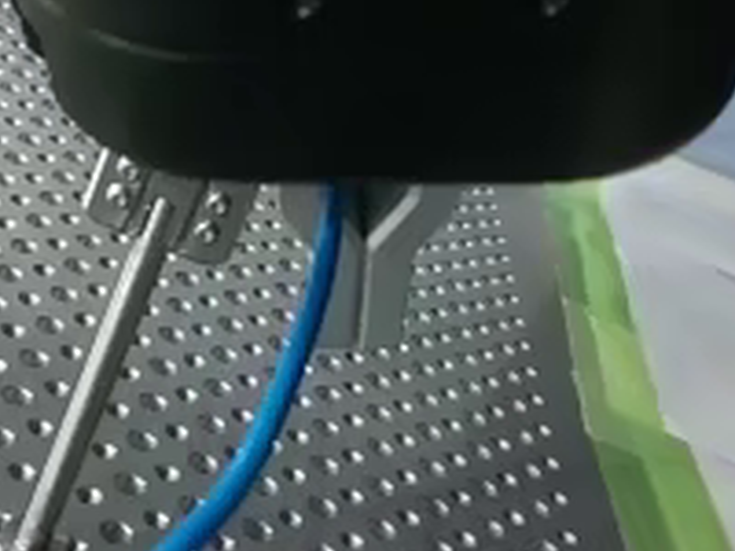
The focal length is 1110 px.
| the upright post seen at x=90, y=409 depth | 253 mm |
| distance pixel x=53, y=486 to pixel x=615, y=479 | 245 mm |
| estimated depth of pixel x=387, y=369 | 431 mm |
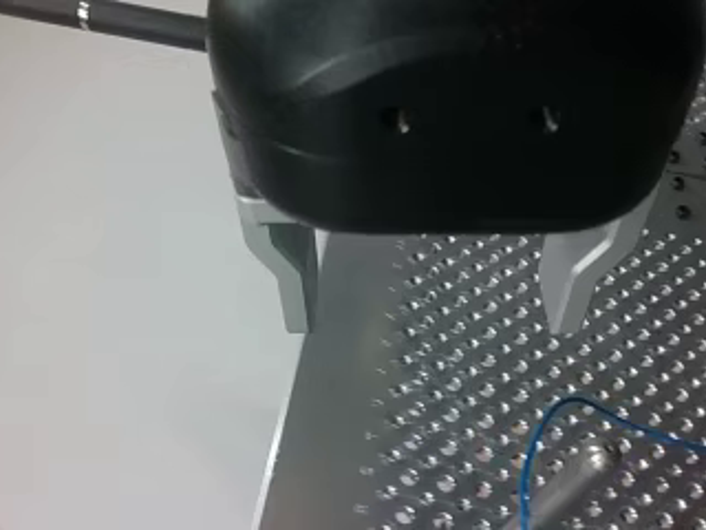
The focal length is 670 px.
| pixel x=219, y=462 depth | 352 mm |
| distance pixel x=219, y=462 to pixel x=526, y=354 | 190 mm |
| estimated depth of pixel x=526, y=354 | 406 mm |
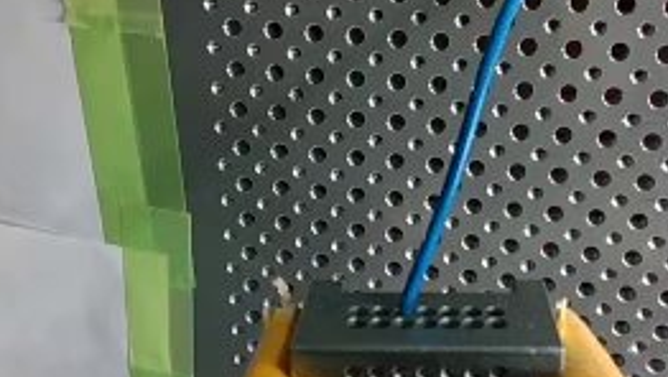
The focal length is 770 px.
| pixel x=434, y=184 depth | 379 mm |
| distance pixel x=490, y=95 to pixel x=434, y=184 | 53 mm |
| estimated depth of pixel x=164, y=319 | 454 mm |
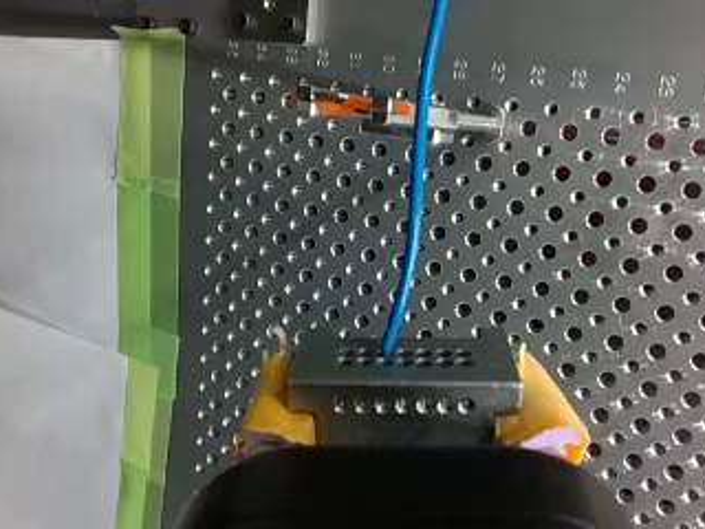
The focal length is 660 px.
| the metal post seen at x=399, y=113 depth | 194 mm |
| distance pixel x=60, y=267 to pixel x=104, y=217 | 60 mm |
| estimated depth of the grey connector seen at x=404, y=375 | 114 mm |
